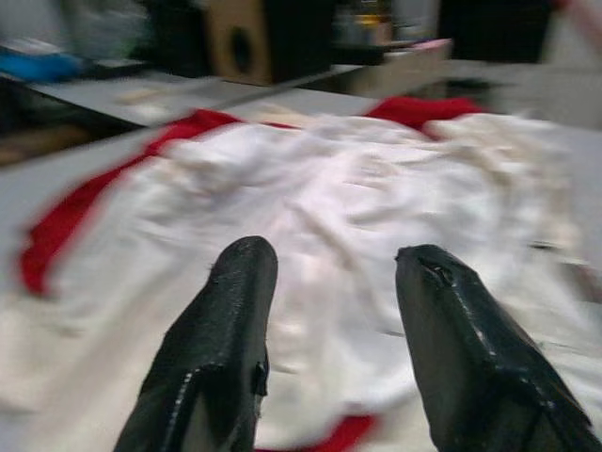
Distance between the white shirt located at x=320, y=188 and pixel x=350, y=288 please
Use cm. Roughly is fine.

About 8 centimeters.

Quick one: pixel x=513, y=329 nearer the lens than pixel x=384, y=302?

Yes

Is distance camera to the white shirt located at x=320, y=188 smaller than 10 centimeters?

No

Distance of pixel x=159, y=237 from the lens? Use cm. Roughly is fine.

Maybe 24 centimeters.

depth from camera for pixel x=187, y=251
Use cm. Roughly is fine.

23 centimeters or so.

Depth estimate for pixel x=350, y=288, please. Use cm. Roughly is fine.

Estimated at 23 centimeters.

